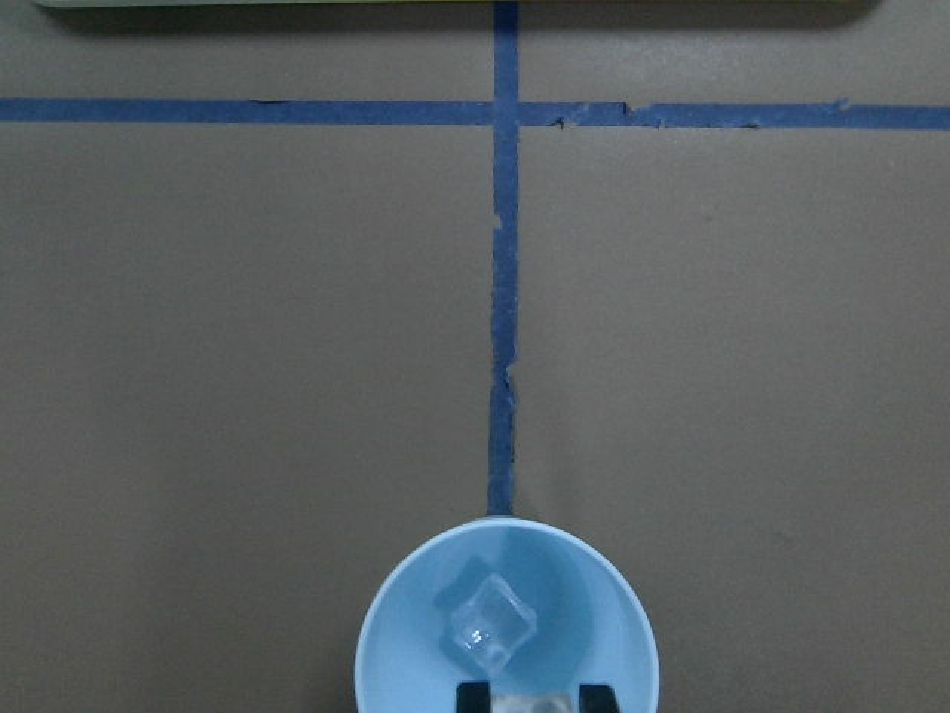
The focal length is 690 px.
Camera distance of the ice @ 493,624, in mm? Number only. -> 245
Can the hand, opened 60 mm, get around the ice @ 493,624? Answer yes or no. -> yes
